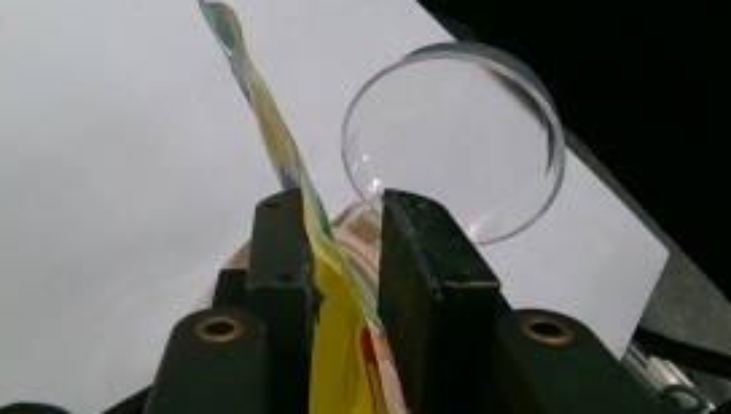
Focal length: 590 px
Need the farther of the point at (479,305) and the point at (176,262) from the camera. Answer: point at (176,262)
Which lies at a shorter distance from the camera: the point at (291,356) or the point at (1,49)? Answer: point at (291,356)
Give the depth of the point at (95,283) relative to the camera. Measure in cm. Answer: 27.8
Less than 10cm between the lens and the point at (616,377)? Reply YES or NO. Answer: YES
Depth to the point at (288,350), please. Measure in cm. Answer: 7.9
